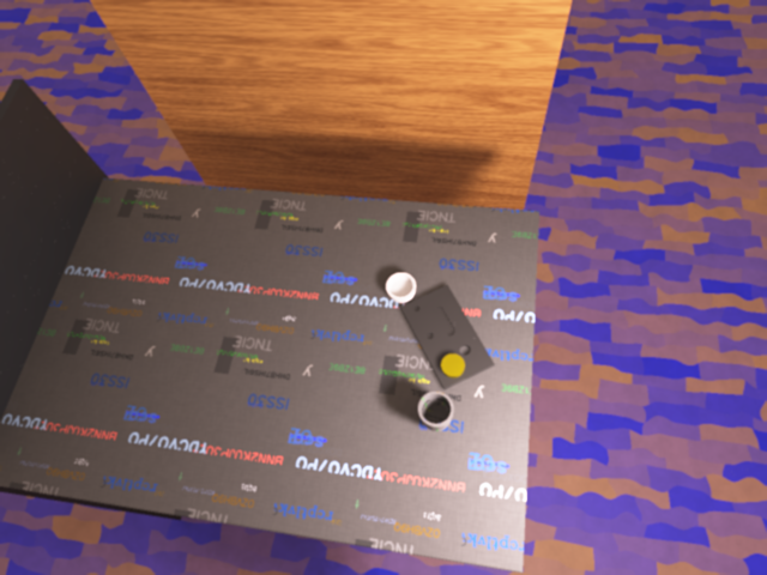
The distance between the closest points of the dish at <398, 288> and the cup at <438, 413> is 200 millimetres.
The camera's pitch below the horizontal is 64 deg.
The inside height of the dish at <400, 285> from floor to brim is 18 millimetres.
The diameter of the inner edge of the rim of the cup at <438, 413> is 51 millimetres.
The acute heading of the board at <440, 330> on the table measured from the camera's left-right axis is 65 deg.
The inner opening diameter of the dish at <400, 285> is 48 millimetres.
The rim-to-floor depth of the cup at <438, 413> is 58 millimetres.
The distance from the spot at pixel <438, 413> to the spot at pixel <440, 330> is 156 millimetres.
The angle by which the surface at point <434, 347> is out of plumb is 90 deg.
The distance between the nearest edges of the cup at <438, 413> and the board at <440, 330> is 24 millimetres.
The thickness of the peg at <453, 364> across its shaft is 42 millimetres.
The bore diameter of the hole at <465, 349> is 20 millimetres.
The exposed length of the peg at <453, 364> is 11 millimetres.
